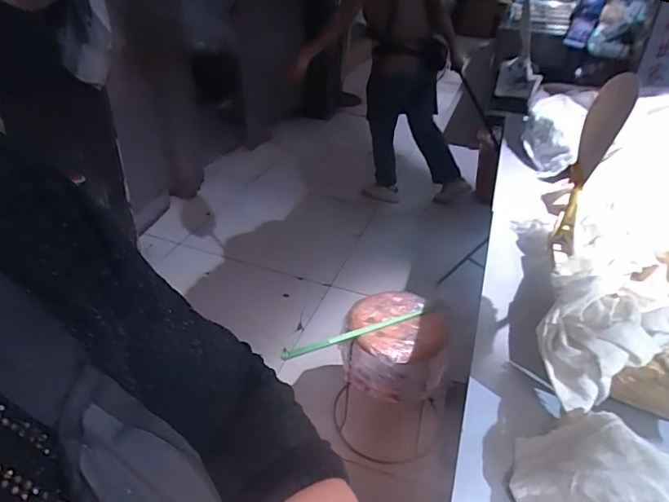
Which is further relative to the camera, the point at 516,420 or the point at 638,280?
the point at 638,280

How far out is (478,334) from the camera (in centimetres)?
85.0

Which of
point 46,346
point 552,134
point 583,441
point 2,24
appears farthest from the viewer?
point 2,24

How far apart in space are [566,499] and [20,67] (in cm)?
176.1

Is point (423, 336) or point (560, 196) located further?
point (423, 336)

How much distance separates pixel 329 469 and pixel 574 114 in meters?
1.16

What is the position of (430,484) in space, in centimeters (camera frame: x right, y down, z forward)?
(33.4, 81.5, 169.2)

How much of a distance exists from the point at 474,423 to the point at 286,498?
1.530 feet

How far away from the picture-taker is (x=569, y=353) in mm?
599

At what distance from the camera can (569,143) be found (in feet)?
4.01

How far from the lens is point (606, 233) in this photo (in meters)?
0.76

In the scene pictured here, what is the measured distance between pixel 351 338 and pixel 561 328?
2.905 ft

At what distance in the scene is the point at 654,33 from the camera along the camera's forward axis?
226.9 cm

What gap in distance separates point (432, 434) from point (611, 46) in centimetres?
204.4

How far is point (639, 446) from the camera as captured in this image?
534mm

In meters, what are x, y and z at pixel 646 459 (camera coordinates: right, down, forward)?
(0.333, 0.223, 0.518)

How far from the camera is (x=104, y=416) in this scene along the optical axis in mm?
169

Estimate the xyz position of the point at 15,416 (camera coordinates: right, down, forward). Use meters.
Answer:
(-0.094, 0.049, 0.144)

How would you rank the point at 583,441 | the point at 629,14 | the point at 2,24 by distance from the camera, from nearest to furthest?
1. the point at 583,441
2. the point at 2,24
3. the point at 629,14

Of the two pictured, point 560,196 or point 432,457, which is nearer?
point 560,196

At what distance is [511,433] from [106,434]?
613 millimetres

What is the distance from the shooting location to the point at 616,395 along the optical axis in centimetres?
64.3

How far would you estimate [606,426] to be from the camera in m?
0.57
